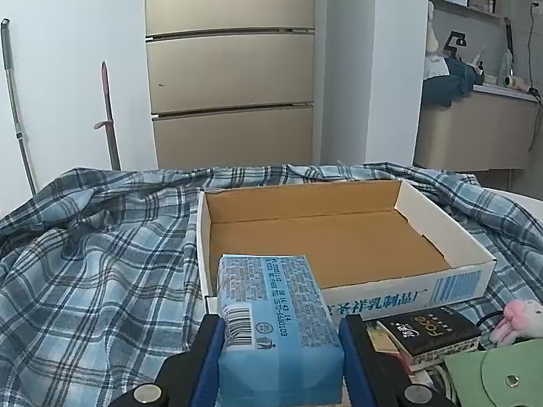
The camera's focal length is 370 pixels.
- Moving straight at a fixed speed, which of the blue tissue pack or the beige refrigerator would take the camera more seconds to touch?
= the beige refrigerator
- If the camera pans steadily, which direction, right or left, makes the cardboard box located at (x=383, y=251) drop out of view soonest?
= left
